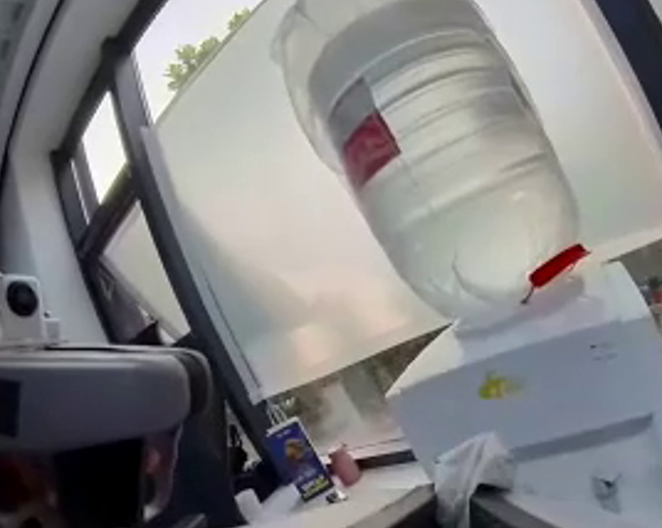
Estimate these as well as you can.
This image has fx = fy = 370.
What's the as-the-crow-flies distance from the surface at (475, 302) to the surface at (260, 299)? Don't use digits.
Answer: Forty-six inches.
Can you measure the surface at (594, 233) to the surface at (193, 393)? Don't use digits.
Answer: Thirty-six inches.
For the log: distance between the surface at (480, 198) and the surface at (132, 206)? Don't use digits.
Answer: Seventy-seven inches.
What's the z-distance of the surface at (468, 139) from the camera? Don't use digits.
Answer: Fourteen inches.
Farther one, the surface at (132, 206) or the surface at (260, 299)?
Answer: The surface at (132, 206).
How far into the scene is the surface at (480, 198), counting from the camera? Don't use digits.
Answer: Thirteen inches.
